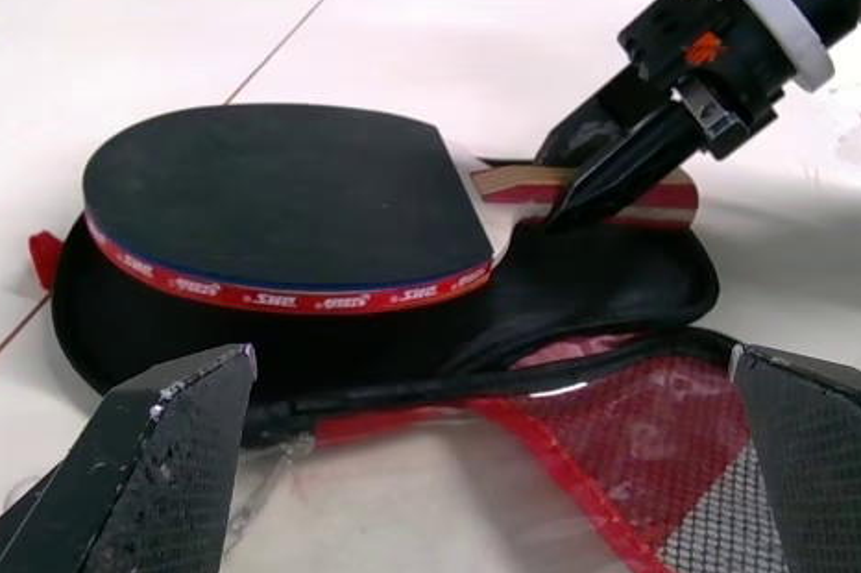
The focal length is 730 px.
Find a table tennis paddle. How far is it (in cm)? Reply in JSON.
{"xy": [265, 209], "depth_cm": 25.8}
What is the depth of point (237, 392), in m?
0.093
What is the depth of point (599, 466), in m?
0.242
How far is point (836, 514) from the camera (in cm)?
7.6
